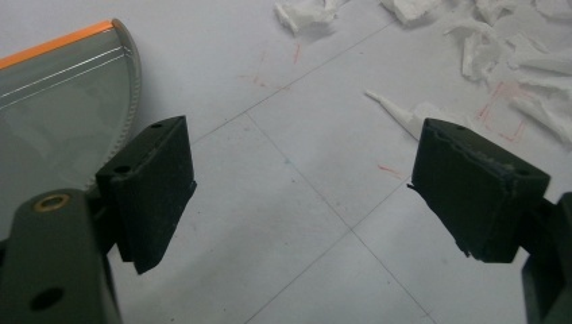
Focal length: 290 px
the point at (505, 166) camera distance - 0.069 m
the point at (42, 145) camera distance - 0.165 m
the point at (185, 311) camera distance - 0.131 m
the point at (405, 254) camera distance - 0.146 m
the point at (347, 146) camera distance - 0.173 m
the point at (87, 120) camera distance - 0.173 m
